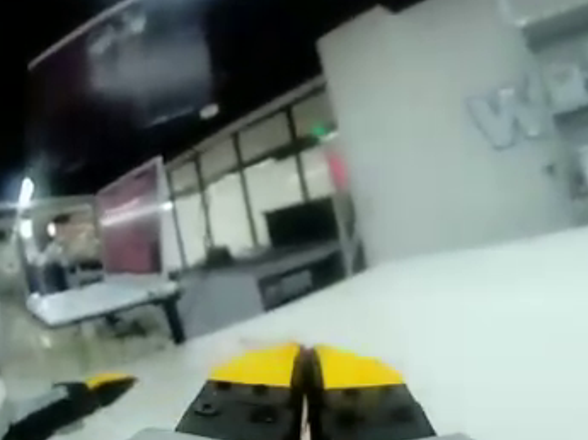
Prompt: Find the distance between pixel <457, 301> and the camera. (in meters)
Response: approx. 0.623 m

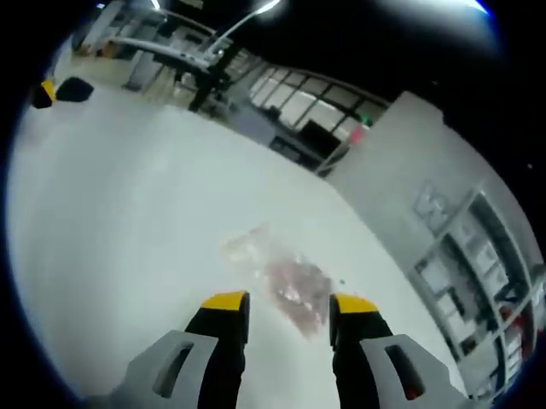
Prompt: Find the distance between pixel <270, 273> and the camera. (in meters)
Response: approx. 0.182 m

